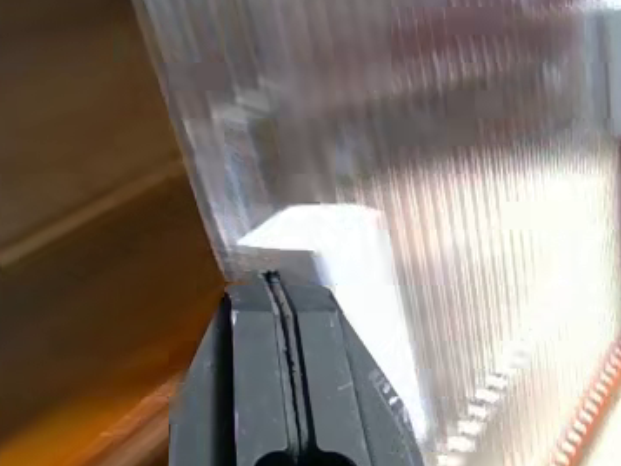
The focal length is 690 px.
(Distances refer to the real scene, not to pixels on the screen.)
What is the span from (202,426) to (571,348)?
0.824 ft

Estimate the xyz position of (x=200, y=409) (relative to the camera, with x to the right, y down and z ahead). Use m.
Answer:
(-0.012, 0.020, 0.076)

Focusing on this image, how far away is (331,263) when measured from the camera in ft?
0.369

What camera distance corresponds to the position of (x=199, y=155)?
115 millimetres

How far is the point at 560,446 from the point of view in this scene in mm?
293

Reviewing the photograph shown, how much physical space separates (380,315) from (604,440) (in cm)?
23.0

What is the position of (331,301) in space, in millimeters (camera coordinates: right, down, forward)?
(3, 9, 94)

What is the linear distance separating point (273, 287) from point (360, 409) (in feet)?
0.092

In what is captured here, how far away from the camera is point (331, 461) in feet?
0.237

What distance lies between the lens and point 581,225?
28.9cm

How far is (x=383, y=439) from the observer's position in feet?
0.242

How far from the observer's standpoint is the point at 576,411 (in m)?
0.306

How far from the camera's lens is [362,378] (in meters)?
0.081

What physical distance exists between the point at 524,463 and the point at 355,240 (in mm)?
178

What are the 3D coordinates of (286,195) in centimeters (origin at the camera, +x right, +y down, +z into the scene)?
(-0.5, -0.7, 12.6)

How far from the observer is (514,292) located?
237 mm
